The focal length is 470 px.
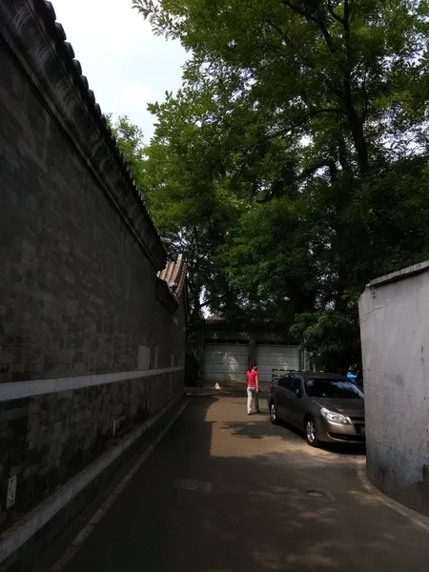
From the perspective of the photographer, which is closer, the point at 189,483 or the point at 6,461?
the point at 6,461

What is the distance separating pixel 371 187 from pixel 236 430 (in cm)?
687

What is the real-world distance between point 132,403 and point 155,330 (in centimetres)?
358

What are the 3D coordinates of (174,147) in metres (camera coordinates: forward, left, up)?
(12.48, 1.05, 3.69)

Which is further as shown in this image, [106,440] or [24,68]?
[106,440]

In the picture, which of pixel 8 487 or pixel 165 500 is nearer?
pixel 8 487

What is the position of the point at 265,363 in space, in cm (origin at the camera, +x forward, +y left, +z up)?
(3244, -352, -537)

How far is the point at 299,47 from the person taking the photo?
10.5 m

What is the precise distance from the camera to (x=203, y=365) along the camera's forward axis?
32438 millimetres

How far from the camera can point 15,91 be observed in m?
3.84

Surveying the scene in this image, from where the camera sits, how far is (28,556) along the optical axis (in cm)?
376

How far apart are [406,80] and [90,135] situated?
330 inches

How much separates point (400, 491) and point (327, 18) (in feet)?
32.9

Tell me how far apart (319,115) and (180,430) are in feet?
29.6

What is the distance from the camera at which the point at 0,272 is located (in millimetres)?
3590

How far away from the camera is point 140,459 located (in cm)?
820

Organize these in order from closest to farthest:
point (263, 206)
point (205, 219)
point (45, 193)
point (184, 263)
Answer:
point (45, 193), point (263, 206), point (184, 263), point (205, 219)

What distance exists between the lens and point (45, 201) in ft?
14.6

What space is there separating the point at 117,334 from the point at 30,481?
12.2 feet

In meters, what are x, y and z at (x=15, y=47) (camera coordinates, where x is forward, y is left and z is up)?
(3.78, 1.60, 1.92)

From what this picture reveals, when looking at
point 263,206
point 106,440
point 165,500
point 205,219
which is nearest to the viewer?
point 165,500

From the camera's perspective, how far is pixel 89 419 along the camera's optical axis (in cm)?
611

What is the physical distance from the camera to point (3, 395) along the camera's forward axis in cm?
362
